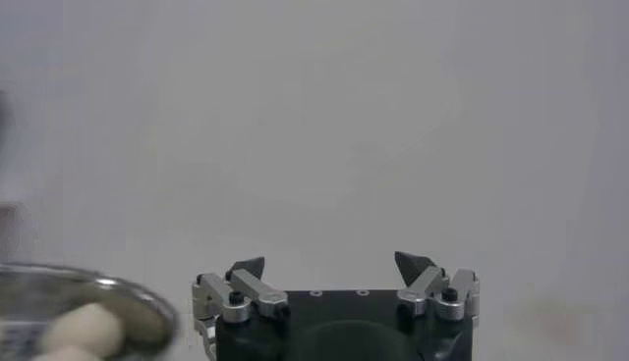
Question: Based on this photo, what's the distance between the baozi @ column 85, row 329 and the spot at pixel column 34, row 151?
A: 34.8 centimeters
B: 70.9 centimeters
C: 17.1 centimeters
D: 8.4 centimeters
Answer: B

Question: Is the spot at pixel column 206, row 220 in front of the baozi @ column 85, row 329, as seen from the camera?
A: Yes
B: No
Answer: B

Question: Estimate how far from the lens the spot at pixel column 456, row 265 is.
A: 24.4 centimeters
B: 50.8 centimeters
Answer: B

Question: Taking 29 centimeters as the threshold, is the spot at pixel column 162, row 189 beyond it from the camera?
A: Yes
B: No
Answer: A

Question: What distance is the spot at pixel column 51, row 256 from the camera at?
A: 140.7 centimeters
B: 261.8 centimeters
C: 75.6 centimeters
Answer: C

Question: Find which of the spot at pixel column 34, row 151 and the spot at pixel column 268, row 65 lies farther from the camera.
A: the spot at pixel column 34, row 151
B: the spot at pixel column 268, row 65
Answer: A

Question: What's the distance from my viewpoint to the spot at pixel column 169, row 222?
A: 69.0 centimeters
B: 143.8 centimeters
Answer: A

